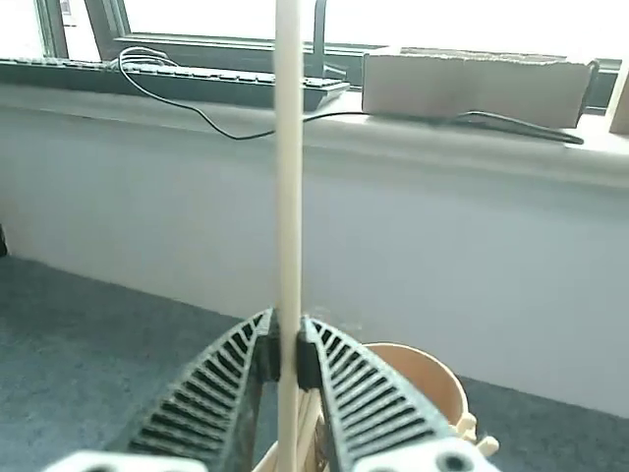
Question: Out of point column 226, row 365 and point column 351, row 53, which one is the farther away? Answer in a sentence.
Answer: Point column 351, row 53 is farther.

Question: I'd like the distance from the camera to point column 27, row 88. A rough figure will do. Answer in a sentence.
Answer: I'd estimate 597 mm.

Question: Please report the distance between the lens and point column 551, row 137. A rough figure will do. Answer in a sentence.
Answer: Point column 551, row 137 sits about 377 mm away.

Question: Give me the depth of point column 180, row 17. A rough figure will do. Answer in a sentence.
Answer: I'd estimate 923 mm.

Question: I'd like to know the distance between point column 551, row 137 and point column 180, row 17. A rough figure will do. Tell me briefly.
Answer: Roughly 825 mm.

